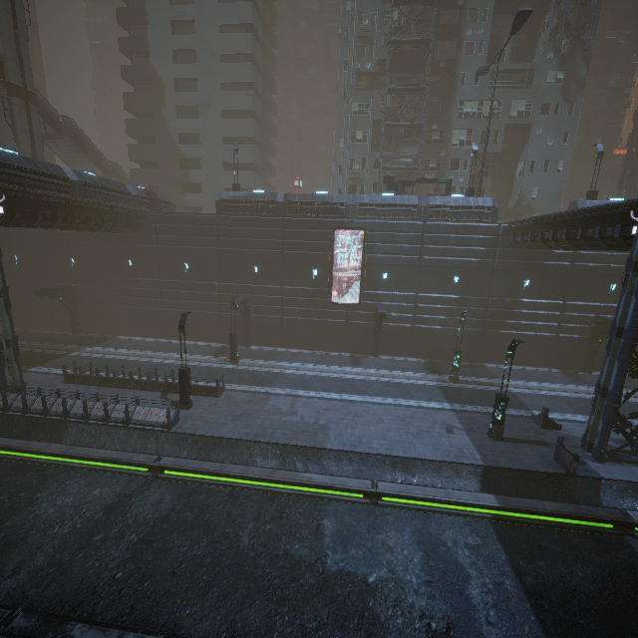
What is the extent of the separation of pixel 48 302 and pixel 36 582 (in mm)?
30533

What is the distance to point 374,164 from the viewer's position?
128 feet

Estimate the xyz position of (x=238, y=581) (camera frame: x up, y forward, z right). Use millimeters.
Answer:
(-8575, 10414, -2620)

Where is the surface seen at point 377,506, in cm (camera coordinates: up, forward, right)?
(-804, 1364, 249)

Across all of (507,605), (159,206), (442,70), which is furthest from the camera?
(442,70)

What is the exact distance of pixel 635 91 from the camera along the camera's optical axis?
179 ft

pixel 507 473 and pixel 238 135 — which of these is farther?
pixel 238 135

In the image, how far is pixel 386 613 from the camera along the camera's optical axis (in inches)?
381

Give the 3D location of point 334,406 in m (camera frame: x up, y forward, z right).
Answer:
(-5.43, 19.84, 0.96)

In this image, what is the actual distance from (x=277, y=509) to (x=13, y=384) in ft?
60.5

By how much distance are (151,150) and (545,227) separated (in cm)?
4520

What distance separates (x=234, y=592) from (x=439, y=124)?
4475 centimetres

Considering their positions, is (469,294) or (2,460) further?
(469,294)

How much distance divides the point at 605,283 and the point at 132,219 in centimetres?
4044

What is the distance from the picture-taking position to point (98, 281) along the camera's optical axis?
1225 inches

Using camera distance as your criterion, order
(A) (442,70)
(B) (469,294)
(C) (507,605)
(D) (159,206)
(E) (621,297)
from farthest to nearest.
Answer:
(A) (442,70) → (D) (159,206) → (B) (469,294) → (E) (621,297) → (C) (507,605)

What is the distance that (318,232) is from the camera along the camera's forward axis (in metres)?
27.7

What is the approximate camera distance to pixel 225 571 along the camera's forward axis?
35.1 feet

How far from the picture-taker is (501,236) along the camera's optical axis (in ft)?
85.6

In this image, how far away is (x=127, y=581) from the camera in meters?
10.3

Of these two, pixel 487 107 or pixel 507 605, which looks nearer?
pixel 507 605

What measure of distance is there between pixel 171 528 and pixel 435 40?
4751cm

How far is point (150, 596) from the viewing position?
9.88 meters
